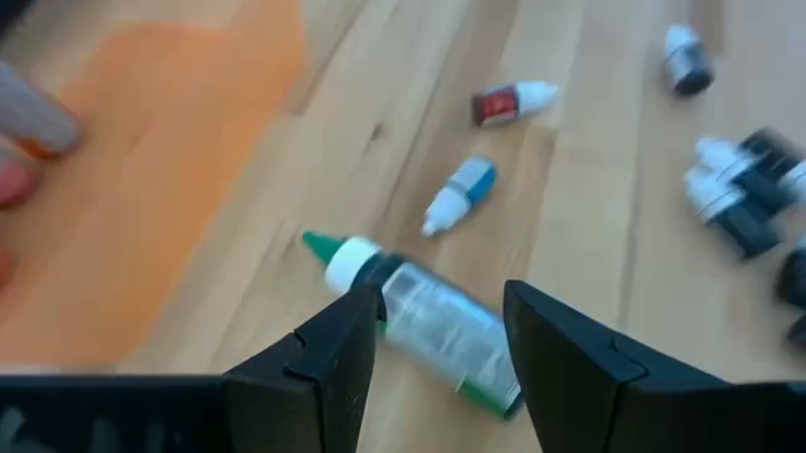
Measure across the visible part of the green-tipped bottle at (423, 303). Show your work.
Real size ≈ 3.2 cm
Endpoints: (394, 344), (442, 279)
Size in pixels = √((442 - 394)² + (344 - 279)²) = 81 px
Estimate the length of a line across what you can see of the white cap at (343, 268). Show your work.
Real size ≈ 2.7 cm
Endpoints: (329, 286), (367, 239)
Size in pixels = √((367 - 329)² + (286 - 239)²) = 60 px
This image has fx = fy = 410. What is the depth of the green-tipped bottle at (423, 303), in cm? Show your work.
Distance from the camera = focal length · real size / size in pixels = 410 · 3.2 / 81 = 16.2 cm
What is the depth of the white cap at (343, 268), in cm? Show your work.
Distance from the camera = focal length · real size / size in pixels = 410 · 2.7 / 60 = 18.4 cm
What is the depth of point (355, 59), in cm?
27.9
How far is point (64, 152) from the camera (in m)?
0.259
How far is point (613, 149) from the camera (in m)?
0.225
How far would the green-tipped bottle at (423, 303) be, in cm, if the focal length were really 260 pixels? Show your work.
Distance from the camera = focal length · real size / size in pixels = 260 · 3.2 / 81 = 10.3 cm
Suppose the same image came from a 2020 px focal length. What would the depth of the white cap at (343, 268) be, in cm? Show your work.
Distance from the camera = focal length · real size / size in pixels = 2020 · 2.7 / 60 = 90.9 cm
